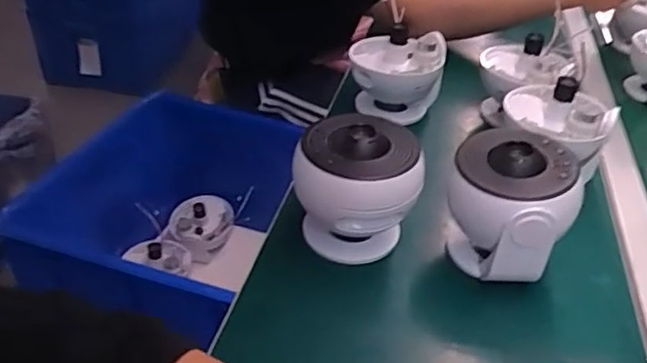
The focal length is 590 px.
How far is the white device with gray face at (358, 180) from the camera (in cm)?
54.4
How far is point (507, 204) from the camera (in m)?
0.489
